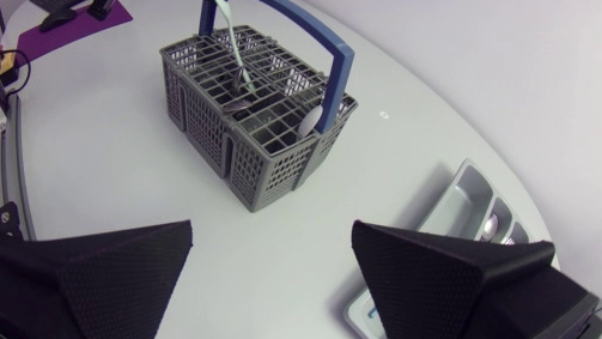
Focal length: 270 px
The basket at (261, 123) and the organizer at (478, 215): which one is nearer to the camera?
basket
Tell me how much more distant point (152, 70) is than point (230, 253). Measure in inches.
5.4
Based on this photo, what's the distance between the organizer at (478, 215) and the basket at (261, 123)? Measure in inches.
15.4
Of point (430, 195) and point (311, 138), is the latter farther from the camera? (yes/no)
No.
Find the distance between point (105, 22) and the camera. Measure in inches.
19.5
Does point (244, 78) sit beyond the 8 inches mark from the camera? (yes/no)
Yes.
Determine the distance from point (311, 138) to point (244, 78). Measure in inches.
3.7
